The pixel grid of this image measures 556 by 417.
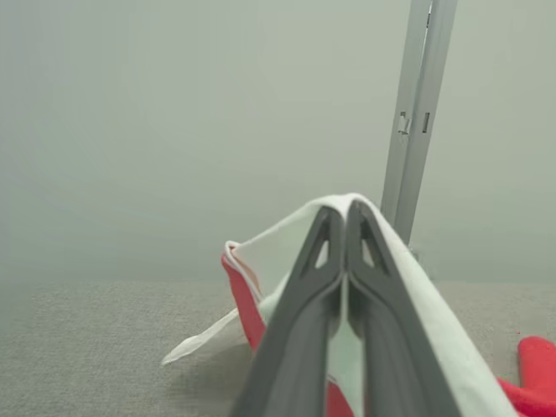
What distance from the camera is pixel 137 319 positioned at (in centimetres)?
34.3

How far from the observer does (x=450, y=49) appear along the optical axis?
533 millimetres

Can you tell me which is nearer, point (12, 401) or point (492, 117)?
point (12, 401)

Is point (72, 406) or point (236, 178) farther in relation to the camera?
point (236, 178)

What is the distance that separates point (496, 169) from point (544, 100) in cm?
12.5

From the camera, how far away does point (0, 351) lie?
31.2cm

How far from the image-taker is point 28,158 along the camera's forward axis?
0.59 metres

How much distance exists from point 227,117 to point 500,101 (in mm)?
394

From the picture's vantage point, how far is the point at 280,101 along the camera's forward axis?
55.5cm

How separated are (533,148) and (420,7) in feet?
0.94

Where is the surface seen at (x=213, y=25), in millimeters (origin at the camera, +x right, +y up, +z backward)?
(-79, 228, -517)

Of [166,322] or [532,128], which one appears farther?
[532,128]

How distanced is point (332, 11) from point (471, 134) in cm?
27.3

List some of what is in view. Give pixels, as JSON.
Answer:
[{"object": "garment", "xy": [550, 395]}]

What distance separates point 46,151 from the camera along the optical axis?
57.9cm

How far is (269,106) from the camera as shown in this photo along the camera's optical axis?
1.829 ft

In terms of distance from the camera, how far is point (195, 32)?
520mm

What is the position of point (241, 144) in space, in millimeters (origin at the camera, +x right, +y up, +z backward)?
(-48, 89, -579)
